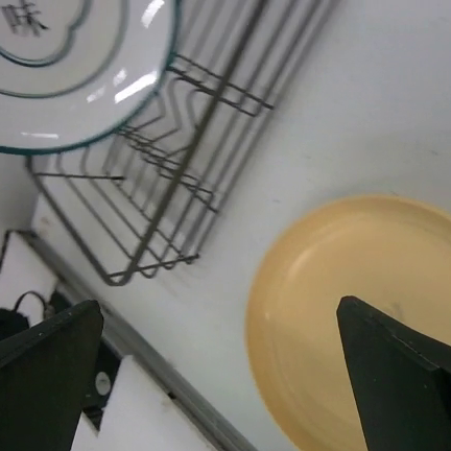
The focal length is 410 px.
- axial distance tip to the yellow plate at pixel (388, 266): 10.7 centimeters
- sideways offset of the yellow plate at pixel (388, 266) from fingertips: Right 12.1 centimeters
